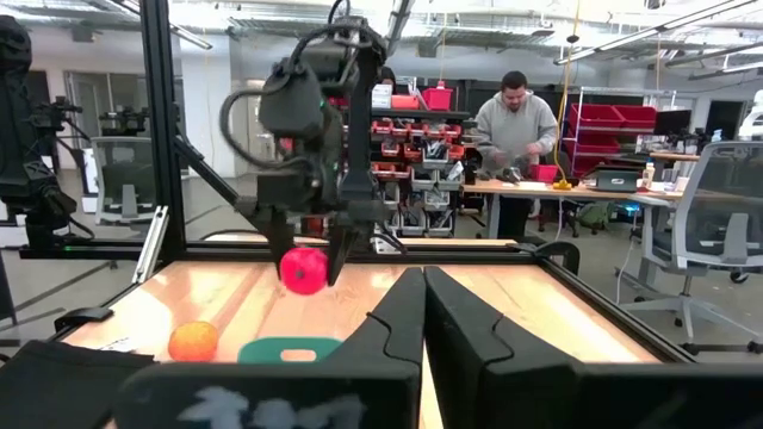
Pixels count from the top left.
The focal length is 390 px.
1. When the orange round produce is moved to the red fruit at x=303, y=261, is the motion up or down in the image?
Up
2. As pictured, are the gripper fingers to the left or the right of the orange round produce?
Right
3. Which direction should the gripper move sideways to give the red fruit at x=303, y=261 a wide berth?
Right
